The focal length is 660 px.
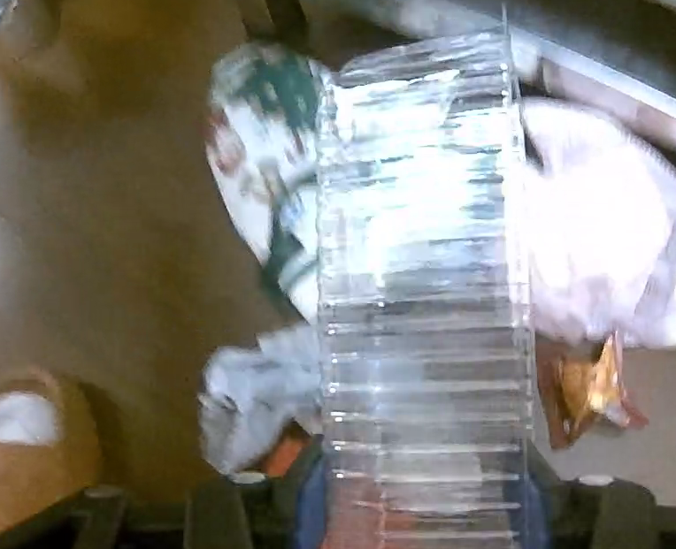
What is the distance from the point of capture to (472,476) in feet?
0.382

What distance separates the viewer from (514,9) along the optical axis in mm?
319

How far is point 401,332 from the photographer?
0.125 metres

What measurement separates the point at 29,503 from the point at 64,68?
0.349 meters

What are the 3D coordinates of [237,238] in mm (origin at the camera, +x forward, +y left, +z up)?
(428, 66, 24)

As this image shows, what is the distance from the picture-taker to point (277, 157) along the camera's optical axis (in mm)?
386

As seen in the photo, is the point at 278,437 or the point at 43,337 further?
the point at 43,337

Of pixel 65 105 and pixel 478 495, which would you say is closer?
pixel 478 495

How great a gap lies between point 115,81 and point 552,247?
14.15 inches

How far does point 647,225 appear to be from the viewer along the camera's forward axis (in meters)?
0.309

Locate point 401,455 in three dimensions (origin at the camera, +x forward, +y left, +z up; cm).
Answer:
(12.1, -1.1, -3.4)

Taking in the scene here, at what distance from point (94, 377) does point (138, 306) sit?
5.7cm

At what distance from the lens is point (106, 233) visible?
448 mm

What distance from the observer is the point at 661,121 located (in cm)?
30.2

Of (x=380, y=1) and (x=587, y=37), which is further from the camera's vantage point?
(x=380, y=1)

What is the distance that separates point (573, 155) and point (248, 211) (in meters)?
0.187

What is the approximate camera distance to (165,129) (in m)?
0.464

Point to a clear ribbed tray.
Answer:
(424, 315)
